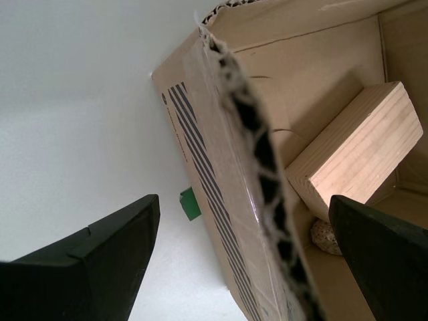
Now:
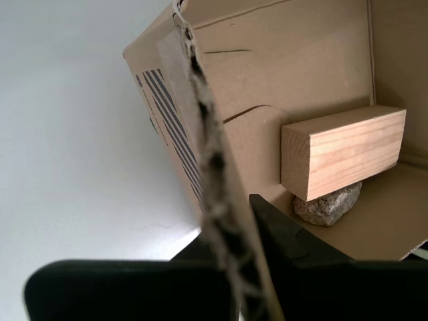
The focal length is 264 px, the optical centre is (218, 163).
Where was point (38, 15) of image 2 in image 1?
[91, 47]
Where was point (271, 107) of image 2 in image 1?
[287, 132]
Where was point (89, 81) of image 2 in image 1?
[124, 101]
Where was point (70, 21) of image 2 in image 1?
[115, 52]
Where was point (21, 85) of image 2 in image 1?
[70, 101]
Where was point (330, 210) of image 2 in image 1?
hidden
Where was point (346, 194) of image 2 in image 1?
hidden
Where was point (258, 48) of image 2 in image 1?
[274, 79]
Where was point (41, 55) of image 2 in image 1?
[89, 77]
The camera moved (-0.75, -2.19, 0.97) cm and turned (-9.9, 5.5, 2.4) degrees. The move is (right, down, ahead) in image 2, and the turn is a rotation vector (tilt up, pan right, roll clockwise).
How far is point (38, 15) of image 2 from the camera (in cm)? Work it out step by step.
Match in image 1: (91, 47)
Lens distortion: small
Without the rotation = (91, 47) rotated by (9.9, -5.5, -2.4) degrees = (36, -14)
Shift in y = -14 - 15 = -29 px
Pixels from centre = -14 - 163 = -177 px
Depth = (focal length × move down - pixels from centre × move ahead) / shift = (264 × (-2.19) - (-177) × 0.97) / (-29) = (-578.16 - (-171.69)) / (-29) = -406.47 / (-29) = 14.0 cm
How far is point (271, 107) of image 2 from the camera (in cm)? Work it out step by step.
Match in image 1: (287, 132)
Lens distortion: small
Without the rotation = (287, 132) rotated by (9.9, -5.5, -2.4) degrees = (260, 83)
Shift in y = 83 - 107 = -24 px
Pixels from centre = 83 - 163 = -80 px
Depth = (focal length × move down - pixels from centre × move ahead) / shift = (264 × (-2.19) - (-80) × 0.97) / (-24) = (-578.16 - (-77.6)) / (-24) = -500.56 / (-24) = 20.9 cm
